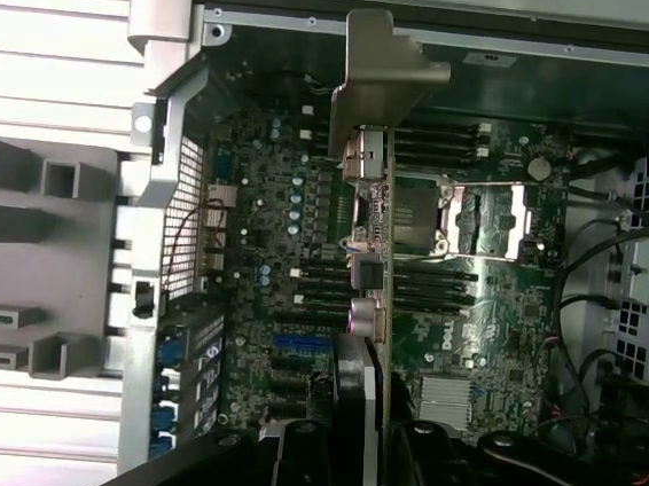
How do the gpu @ (374, 276) and the surface at (44, 205) compare, which is closer to the camera? The gpu @ (374, 276)
Find the depth of the surface at (206, 277). (Unit: cm) 37.0 cm
Which is nearest the camera out of the surface at (174, 202) and the surface at (530, 60)? The surface at (530, 60)
